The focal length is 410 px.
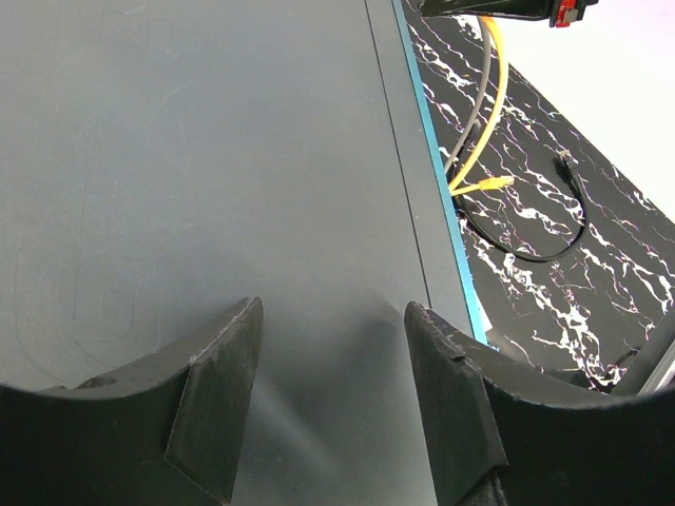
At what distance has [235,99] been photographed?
0.188 metres

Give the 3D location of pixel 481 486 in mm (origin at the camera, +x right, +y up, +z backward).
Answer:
(26, -42, -75)

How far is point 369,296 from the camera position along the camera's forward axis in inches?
6.46

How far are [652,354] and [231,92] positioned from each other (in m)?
0.635

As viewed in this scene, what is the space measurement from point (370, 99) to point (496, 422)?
0.167 meters

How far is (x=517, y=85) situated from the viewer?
63.3cm

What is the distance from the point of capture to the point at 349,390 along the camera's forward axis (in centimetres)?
15.1

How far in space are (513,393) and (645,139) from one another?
2.438 feet

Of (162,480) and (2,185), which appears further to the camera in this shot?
(2,185)

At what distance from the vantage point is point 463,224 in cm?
55.0

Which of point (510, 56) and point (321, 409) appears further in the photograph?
point (510, 56)

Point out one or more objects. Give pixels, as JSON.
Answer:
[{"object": "thin black cable", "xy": [533, 256]}]

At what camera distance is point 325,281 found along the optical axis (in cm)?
16.4

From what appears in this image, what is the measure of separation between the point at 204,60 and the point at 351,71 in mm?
71

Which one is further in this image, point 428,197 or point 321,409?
point 428,197

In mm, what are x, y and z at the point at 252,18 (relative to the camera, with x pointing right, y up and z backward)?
(-44, 121, -206)

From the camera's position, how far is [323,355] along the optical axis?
154 millimetres

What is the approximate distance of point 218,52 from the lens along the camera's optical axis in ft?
0.643
